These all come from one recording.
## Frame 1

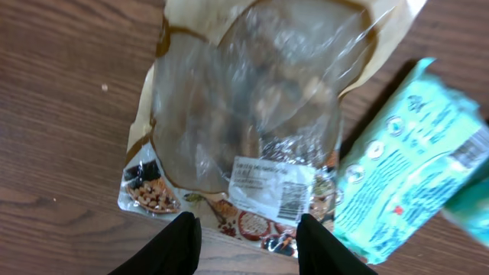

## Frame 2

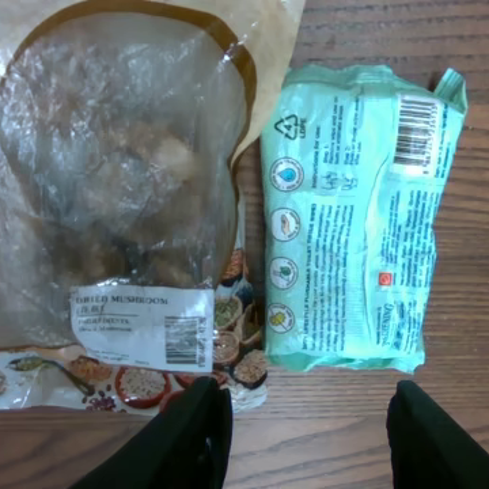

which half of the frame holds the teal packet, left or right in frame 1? right
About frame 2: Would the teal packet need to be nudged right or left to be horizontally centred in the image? left
